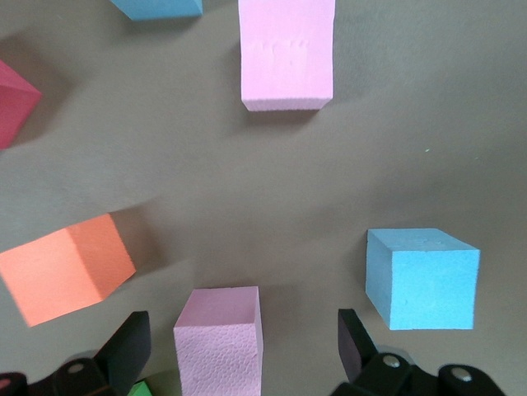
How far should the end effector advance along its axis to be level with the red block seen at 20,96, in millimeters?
104 mm
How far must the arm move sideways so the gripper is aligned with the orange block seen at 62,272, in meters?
Left by 0.134 m
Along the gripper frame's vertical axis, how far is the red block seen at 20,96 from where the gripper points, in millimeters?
Up by 130 mm
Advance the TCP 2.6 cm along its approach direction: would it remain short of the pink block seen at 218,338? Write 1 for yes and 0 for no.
1
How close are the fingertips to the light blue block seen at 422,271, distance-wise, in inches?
5.2 in
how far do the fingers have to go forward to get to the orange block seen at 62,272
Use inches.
2.6 in
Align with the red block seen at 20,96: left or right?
Left
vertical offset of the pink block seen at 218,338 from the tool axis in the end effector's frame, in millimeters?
Down by 49 mm
